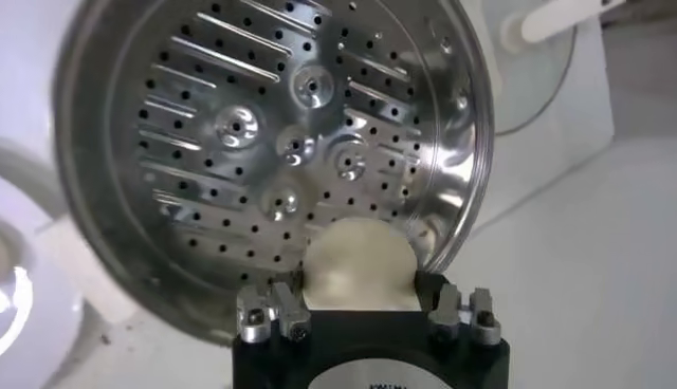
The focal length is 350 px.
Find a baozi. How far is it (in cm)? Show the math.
Position in the image: (355, 264)
Edges: (303, 264), (417, 264)
Apparent size = 417 - 303 = 114 px
Actual size ≈ 7.6 cm
Depth = focal length × actual size / apparent size = 350 × 7.6 / 114 = 23.3 cm
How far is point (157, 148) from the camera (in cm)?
26.8
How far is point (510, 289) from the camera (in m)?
0.437
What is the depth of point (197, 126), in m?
0.274
